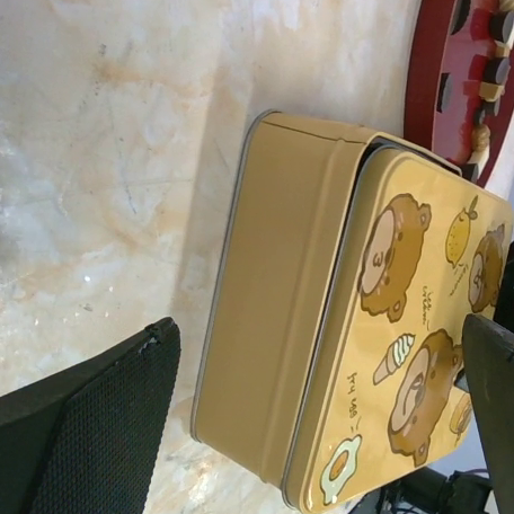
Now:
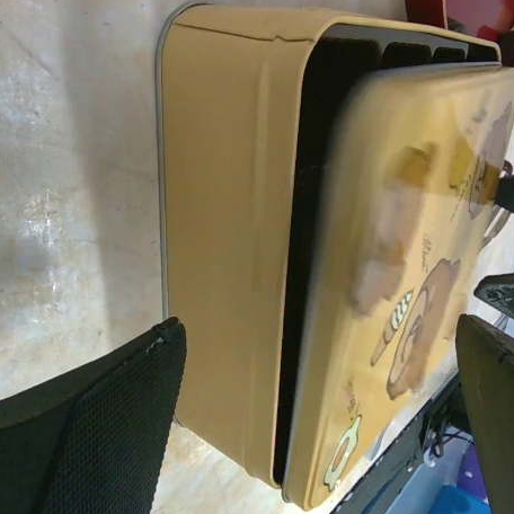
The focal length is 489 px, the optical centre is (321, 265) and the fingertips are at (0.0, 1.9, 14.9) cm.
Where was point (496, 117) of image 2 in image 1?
[489, 228]
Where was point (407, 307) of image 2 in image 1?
[409, 350]
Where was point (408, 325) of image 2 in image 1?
[410, 374]
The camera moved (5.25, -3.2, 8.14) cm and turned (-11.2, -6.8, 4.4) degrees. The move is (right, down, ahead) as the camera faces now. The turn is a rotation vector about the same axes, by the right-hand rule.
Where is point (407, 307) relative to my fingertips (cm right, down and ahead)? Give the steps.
Match in image 1: (409, 350)
Lens distortion: small
Corrected for the turn = (409, 350) rotated by (11.2, 6.8, -4.4) degrees = (472, 245)
Parallax in x = 472 - 407 = 65 px
Pixels from centre = 472 - 321 = 151 px
Depth = (focal length * move right - pixels from centre * move ahead) / parallax = (489 * 5.25 - 151 * 8.14) / 65 = (2567.25 - 1229.14) / 65 = 1338.11 / 65 = 20.6 cm
Right of the camera = (x - centre x) * depth / focal length = (407 - 321) * 20.6 / 489 = 3.6 cm
Down from the camera = (y - centre y) * depth / focal length = (307 - 265) * 20.6 / 489 = 1.8 cm
From the fingertips = (right, down, depth) - fingertips = (3.6, 1.8, 20.6) - (0.0, 1.9, 14.9) = (3.6, -0.1, 5.7) cm
If I closed now, would that point be between the fingertips? no
